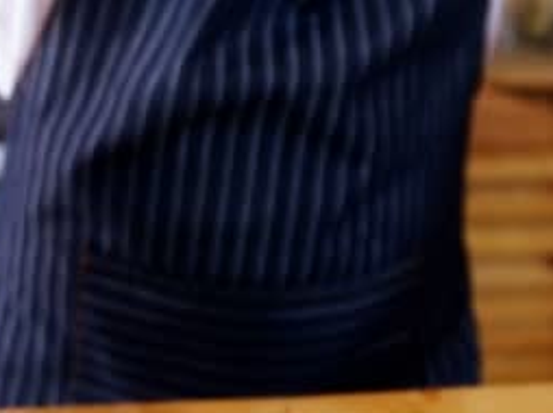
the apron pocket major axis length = 26 centimetres
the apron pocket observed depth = 166 centimetres
